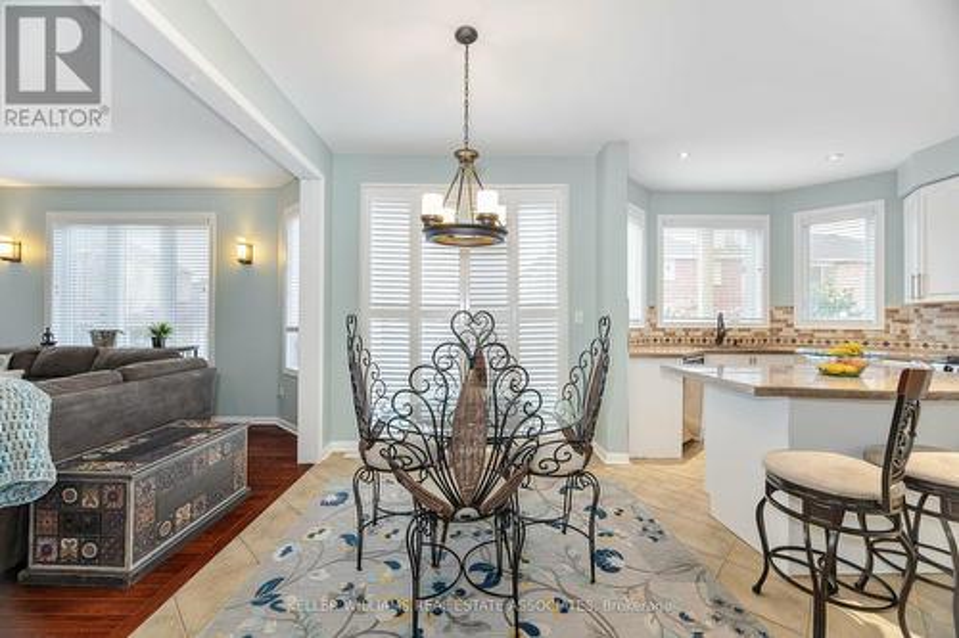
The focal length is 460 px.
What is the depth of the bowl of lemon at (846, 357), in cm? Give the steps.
Edges: (819, 364), (867, 364)
Real span: about 25.9 cm
Apparent span = 867 - 819 = 48 px
Depth = focal length * real span / apparent span = 460 * 25.9 / 48 = 248.2 cm
